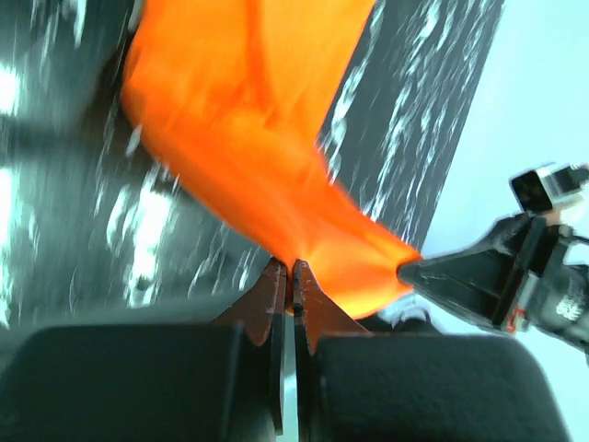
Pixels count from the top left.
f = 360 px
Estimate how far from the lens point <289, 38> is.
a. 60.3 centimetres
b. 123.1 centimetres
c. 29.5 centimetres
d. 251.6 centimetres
c
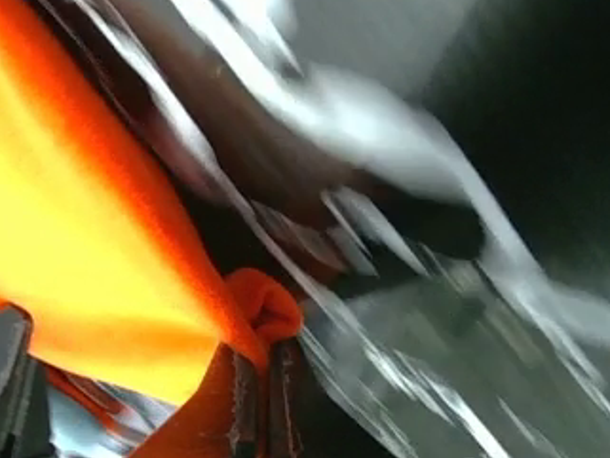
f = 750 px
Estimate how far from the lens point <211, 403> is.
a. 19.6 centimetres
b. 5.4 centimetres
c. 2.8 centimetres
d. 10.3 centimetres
d
